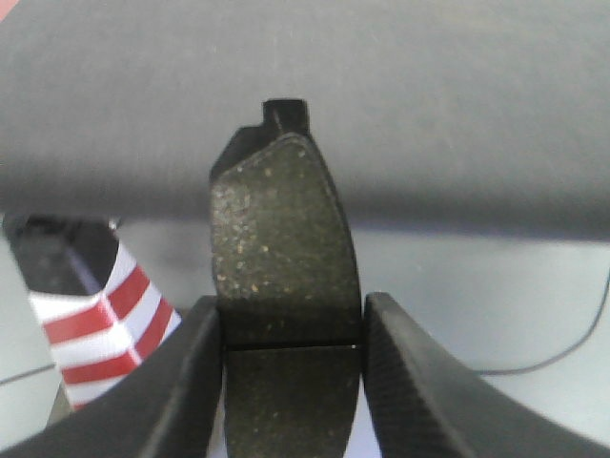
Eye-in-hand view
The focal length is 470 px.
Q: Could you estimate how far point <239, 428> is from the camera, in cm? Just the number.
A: 11.8
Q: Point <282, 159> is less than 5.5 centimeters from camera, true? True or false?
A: False.
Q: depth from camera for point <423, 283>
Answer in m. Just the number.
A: 1.261
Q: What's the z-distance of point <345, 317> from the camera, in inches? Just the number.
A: 4.5
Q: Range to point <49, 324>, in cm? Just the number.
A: 80.9
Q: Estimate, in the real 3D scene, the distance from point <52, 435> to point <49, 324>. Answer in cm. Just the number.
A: 85.6
